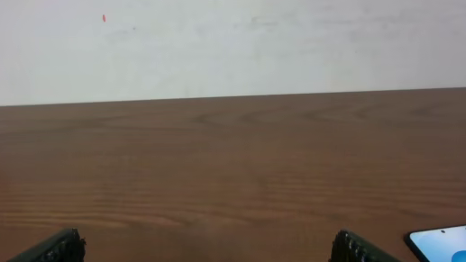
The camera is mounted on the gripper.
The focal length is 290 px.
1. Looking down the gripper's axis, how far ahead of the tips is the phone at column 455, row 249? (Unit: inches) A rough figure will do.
~5 inches
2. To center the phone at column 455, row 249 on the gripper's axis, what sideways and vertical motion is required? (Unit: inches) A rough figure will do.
Right by 9 inches and down by 5 inches
